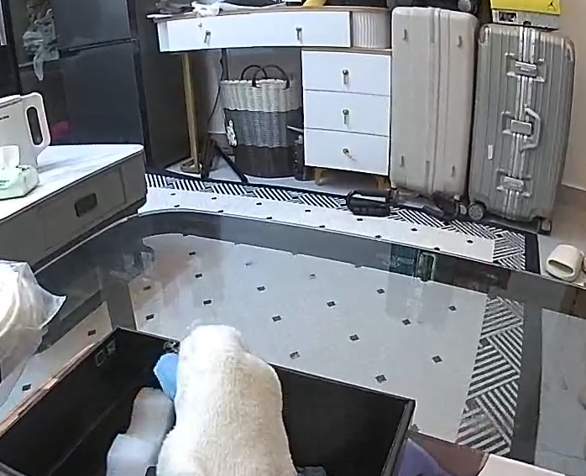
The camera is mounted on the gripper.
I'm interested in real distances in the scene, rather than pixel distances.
distance from the point at column 224, row 354 to the point at column 517, row 315 is roughly 0.44 m
From the viewpoint of this photo, the point at column 538, row 199 is 1.73 m away.
Looking at the point at column 135, row 125 and the point at column 224, row 354, the one further back is the point at column 135, row 125.
